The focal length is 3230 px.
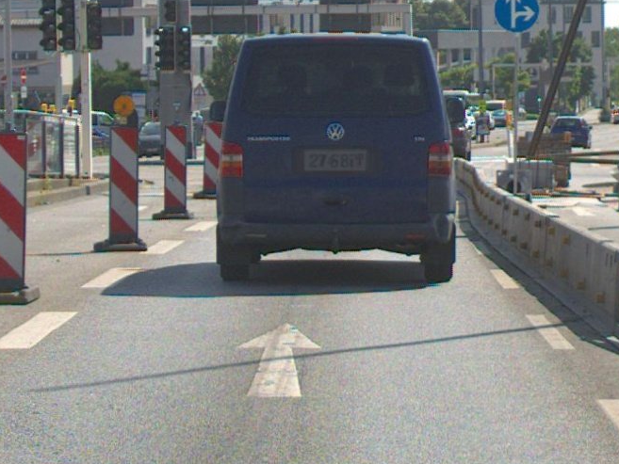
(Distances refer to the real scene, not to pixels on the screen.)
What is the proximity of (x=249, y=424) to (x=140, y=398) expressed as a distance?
4.23ft

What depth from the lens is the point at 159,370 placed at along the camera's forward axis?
17.3 meters

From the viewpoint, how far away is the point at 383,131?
24255 mm

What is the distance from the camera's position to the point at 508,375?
55.3 feet

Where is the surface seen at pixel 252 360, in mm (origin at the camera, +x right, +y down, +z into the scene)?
(-311, 703, 17824)

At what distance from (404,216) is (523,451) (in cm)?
1094

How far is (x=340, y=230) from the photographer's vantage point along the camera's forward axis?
2418 cm

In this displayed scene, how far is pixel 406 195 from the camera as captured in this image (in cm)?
2424

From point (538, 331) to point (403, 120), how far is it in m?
4.58

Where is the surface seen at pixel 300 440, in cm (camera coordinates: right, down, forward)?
(-4, 88, 1373)

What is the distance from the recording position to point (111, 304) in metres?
22.3

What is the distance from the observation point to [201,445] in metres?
13.7

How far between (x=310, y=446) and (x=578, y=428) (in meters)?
1.38

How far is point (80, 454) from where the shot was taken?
13309 millimetres

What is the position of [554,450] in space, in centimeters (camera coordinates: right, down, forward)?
(103, 91, 1355)

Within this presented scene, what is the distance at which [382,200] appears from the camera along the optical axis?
24.2m

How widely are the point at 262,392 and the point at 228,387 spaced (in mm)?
254
